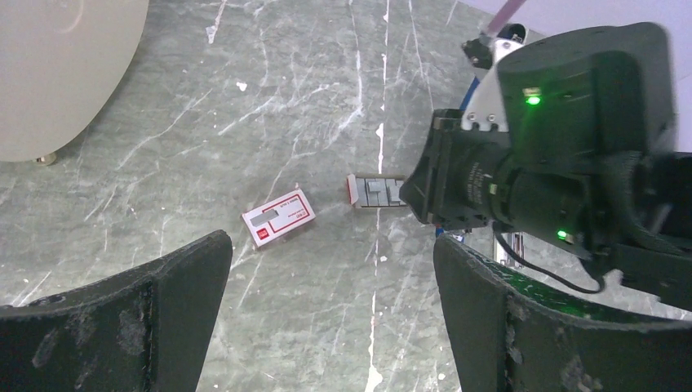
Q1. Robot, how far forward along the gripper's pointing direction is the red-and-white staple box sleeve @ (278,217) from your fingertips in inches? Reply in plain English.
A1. The red-and-white staple box sleeve @ (278,217): 5.2 inches.

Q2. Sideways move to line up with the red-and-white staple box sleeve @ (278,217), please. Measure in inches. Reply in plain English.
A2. Estimate: 2.5 inches to the left.

